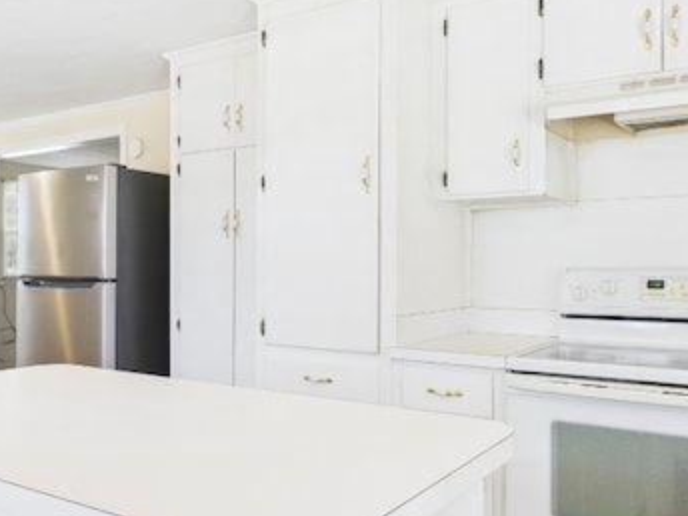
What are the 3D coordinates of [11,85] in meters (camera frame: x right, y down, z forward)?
(-1.94, -1.01, 4.06)

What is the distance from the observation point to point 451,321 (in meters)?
2.73

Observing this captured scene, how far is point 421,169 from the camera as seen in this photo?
254 centimetres

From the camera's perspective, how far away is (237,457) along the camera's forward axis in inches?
41.0

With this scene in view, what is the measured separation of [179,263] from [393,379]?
1491mm

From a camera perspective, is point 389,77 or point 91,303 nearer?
point 389,77

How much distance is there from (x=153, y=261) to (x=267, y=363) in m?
1.18

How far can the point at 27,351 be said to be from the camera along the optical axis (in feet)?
12.0

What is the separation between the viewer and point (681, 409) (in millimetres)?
1835

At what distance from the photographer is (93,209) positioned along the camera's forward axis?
3428 millimetres

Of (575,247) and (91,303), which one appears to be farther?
(91,303)

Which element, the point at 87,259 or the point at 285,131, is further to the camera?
the point at 87,259

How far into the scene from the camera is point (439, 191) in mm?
2633

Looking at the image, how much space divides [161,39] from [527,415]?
2.37m

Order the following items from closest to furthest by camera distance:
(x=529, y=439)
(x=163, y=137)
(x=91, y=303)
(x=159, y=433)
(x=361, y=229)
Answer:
(x=159, y=433), (x=529, y=439), (x=361, y=229), (x=91, y=303), (x=163, y=137)

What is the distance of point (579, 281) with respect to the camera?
99.6 inches

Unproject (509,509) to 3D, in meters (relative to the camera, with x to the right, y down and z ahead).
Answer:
(0.52, 0.79, 2.13)

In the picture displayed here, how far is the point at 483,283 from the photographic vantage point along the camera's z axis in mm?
2848

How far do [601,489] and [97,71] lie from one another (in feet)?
10.6

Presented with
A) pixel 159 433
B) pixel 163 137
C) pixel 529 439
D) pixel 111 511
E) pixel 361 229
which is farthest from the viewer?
pixel 163 137

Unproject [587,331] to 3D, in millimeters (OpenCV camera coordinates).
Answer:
(904, 270, 2499)

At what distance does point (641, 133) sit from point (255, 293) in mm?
1750

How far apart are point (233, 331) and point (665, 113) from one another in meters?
2.04
